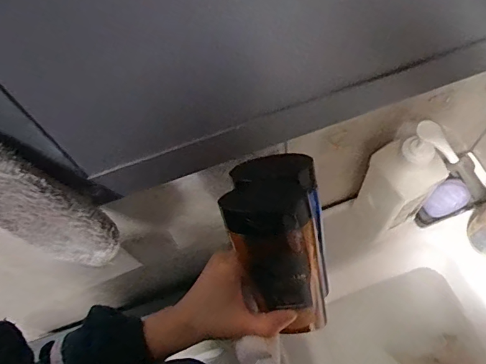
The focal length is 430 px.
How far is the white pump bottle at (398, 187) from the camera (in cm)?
63.8
